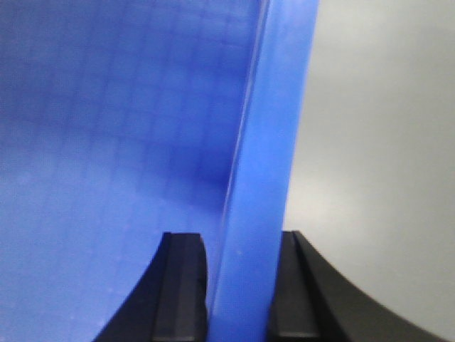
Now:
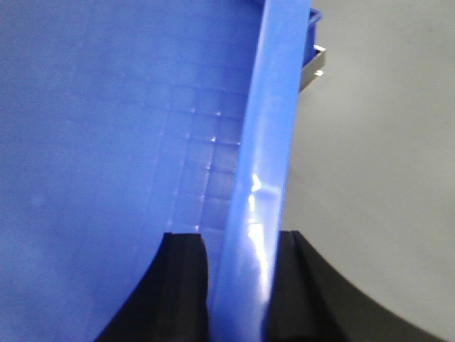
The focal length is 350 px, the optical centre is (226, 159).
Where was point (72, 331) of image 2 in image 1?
[58, 292]
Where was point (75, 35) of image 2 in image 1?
out of view
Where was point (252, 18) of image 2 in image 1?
out of view
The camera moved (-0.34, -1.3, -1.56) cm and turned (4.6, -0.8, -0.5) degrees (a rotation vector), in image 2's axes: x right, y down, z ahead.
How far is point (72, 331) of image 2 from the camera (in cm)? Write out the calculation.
Match in image 1: (58, 292)
Lens distortion: small
Corrected for the turn = (58, 292) rotated by (-4.6, 0.8, 0.5) degrees = (57, 323)
Disparity in x = 57 − 72 = -15 px
Pixels from centre = 57 − 226 = -169 px
Depth = (focal length × move right − pixels from centre × move ahead) / disparity = (350 × (-0.34) − (-169) × (-1.56)) / (-15) = (-119 − 263.64) / (-15) = -382.64 / (-15) = 25.5 cm
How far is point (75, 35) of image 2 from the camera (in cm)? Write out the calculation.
Match in image 1: out of view, so can't triangulate
Depth ≈ 30.9 cm
